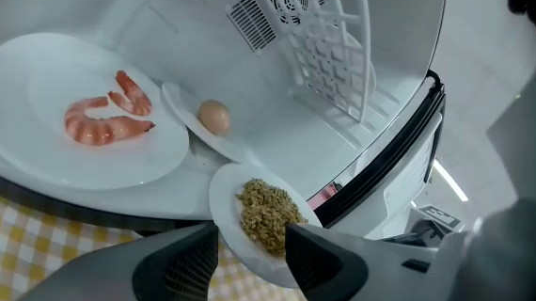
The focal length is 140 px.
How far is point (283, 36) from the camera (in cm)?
20.2
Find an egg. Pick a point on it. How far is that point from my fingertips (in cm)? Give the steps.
Where the fingertips would meet: pixel (259, 217), depth ≈ 11.0 cm
Egg: pixel (213, 114), depth ≈ 17.7 cm
Forward = object depth - fingertip depth = 17.7 - 11.0 = 6.7 cm
Right of the fingertips ≈ -5.4 cm
Down from the fingertips ≈ -10.2 cm
Straight-line distance = sqrt(forward^2 + right^2 + down^2) = sqrt(6.7^2 + (-5.4)^2 + (-10.2)^2) = 13.3 cm
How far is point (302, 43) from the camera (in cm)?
18.0
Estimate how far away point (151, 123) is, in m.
0.09
